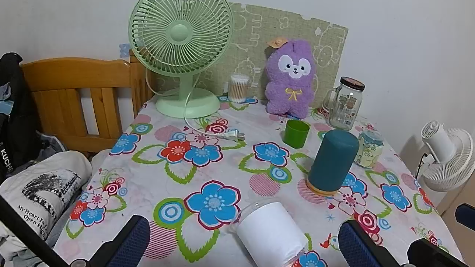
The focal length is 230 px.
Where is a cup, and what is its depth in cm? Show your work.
Position in the image: (296, 129)
Edge pixels: (285, 130), (306, 137)
Size in pixels = sqrt((306 - 285)^2 + (137 - 130)^2) = 22 px
True size: about 4.9 cm
Distance from the camera = focal length * true size / size in pixels = 230 * 4.9 / 22 = 51.2 cm
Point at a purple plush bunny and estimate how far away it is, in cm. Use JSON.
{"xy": [290, 66], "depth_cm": 56.3}
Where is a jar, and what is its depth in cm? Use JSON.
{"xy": [348, 98], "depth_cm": 55.1}
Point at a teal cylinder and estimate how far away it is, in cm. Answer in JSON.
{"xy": [337, 151], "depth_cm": 32.8}
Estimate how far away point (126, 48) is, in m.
0.574
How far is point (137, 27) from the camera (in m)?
0.369
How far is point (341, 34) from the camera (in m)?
0.575
